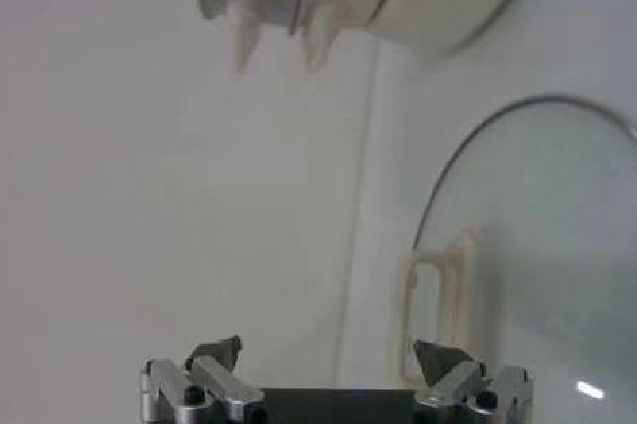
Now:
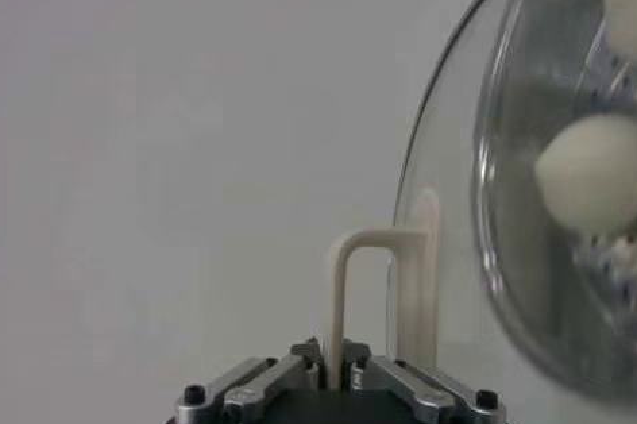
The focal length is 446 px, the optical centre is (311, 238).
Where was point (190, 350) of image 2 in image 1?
[38, 131]
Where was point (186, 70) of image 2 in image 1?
out of view
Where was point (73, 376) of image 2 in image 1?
out of view
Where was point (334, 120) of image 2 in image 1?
out of view
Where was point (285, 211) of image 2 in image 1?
[117, 15]
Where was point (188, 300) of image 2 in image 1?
[34, 89]
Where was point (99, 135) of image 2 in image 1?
out of view
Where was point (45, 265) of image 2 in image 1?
out of view
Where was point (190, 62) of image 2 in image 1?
out of view
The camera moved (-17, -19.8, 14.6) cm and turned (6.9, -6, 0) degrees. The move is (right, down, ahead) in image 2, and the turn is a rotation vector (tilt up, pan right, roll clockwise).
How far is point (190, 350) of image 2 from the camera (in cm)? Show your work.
Same point in image 1: (38, 131)
Lens distortion: small
With the camera's turn undone = (38, 131) rotated by (-6.9, 6, 0) degrees = (103, 191)
Parallax in y = 191 - 350 = -159 px
Pixels from centre = 191 - 238 = -47 px
Depth = (focal length × move down - pixels from centre × move ahead) / parallax = (446 × (-19.8) - (-47) × 14.6) / (-159) = (-8830.8 - (-686.2)) / (-159) = -8144.6 / (-159) = 51.2 cm
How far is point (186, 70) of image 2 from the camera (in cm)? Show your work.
Same point in image 1: out of view, so can't triangulate
Estimated depth ≈ 51.5 cm
